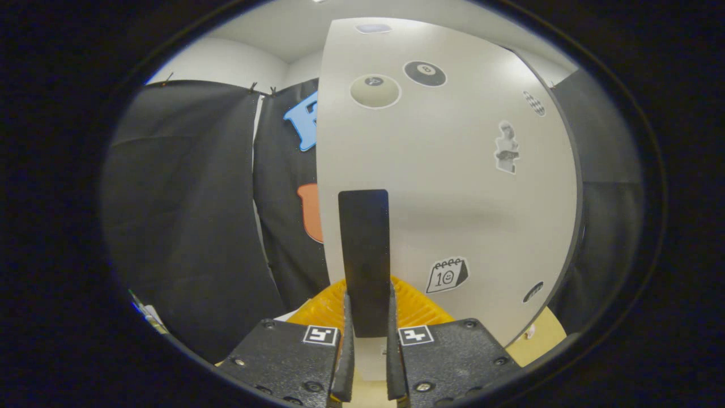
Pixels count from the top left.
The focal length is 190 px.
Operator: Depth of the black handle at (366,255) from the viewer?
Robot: 4.6 inches
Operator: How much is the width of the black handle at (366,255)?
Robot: 1.2 inches
